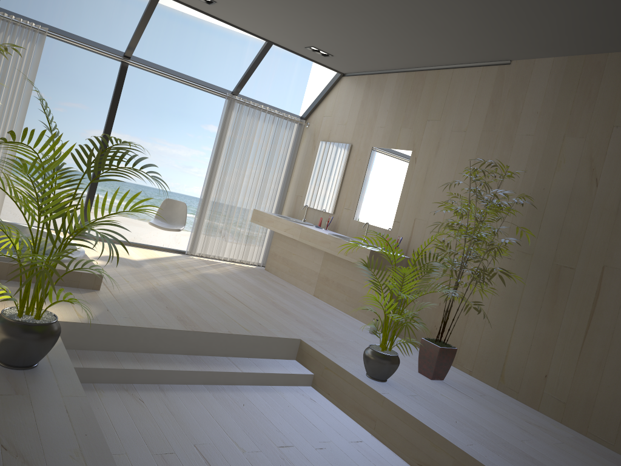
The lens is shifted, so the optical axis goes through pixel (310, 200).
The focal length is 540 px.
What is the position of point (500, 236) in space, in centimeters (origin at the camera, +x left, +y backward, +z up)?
(-161, -455, -30)

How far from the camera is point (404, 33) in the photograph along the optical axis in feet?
15.9

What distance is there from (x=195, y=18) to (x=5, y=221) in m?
12.7

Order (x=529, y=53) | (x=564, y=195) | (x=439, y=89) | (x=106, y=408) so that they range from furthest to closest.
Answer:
(x=439, y=89), (x=529, y=53), (x=564, y=195), (x=106, y=408)

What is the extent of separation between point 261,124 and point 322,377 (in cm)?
389

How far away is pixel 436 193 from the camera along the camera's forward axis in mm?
5233

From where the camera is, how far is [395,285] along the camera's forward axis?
366 cm

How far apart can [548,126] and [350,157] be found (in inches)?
99.4

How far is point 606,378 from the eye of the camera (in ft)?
12.0

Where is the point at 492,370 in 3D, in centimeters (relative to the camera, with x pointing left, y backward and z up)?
(-147, -435, -138)

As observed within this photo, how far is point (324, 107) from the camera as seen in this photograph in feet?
23.4

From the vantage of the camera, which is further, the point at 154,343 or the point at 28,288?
the point at 154,343

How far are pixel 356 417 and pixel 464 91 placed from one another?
3.22 m

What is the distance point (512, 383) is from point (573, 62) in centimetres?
261

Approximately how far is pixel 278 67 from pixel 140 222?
654cm

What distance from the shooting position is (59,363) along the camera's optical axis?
105 inches

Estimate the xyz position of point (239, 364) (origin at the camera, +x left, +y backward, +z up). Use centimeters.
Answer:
(50, -381, -117)

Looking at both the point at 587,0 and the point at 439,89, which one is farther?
the point at 439,89

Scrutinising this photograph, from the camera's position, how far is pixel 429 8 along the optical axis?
415 cm

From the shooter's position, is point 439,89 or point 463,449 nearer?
point 463,449

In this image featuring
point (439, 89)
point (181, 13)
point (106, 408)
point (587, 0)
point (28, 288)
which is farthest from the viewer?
point (181, 13)

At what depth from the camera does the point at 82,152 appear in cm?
1550

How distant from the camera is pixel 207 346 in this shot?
3.81 m
